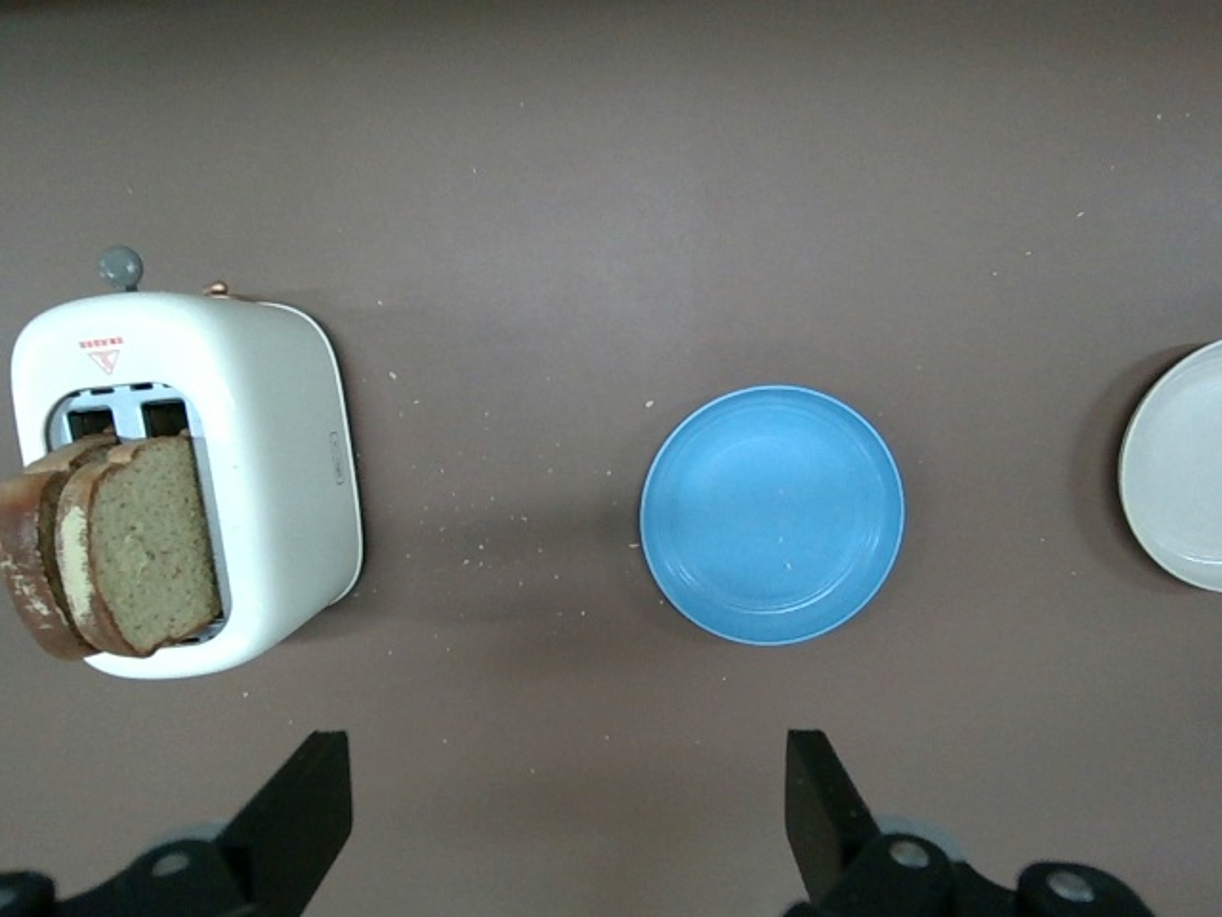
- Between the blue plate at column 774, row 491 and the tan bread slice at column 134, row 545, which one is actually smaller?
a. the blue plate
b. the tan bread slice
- b
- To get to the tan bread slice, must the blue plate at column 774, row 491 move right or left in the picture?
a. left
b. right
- a
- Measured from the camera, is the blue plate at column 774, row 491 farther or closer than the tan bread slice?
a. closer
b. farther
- b
